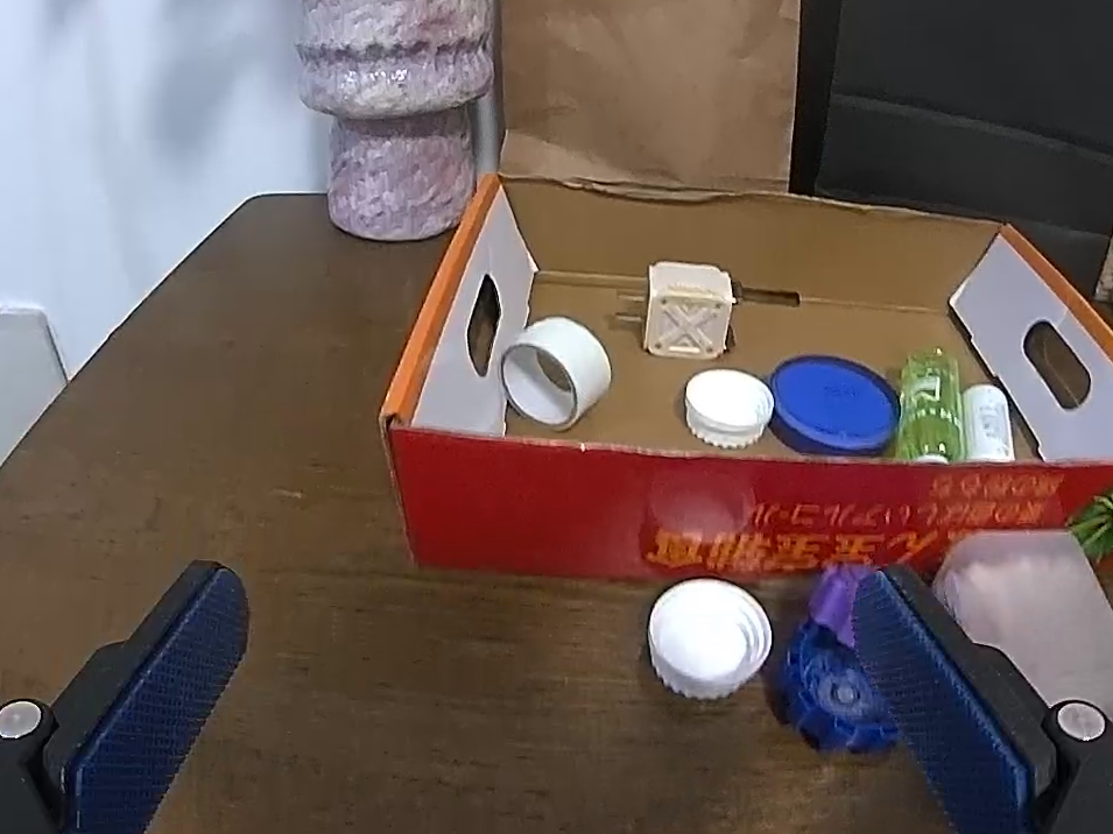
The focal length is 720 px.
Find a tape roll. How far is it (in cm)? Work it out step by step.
Pixel: (555, 372)
Endpoints: (516, 410), (592, 334)
Size in pixels = sqrt((592 - 516)^2 + (410 - 334)^2) = 107 px
True size: about 4.9 cm
Distance = focal length * true size / size in pixels = 720 * 4.9 / 107 = 33.0 cm
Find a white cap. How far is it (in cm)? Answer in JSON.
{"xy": [711, 635], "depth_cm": 21.7}
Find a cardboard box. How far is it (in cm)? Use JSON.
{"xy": [613, 499], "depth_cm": 22.3}
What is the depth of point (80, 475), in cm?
28.3
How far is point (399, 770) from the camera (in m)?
0.19
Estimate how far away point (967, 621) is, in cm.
20.0
